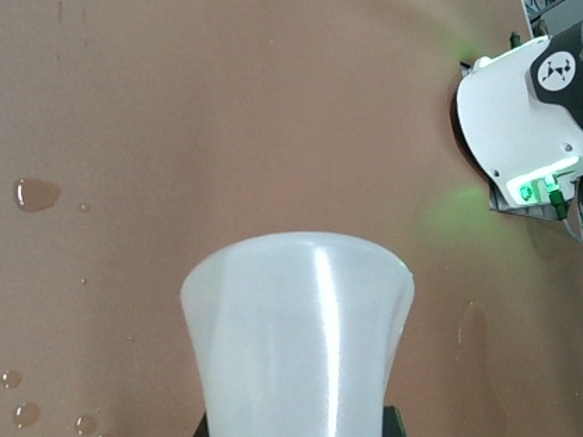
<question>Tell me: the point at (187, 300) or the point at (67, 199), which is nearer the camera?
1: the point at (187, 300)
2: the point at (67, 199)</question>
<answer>1</answer>
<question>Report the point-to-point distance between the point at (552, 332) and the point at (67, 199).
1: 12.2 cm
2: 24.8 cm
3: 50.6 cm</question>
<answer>3</answer>
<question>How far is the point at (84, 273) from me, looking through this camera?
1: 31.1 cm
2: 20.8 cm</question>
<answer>1</answer>
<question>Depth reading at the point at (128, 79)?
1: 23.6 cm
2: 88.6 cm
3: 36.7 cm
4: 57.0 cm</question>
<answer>3</answer>
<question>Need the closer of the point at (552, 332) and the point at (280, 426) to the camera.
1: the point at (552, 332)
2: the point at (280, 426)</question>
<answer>2</answer>
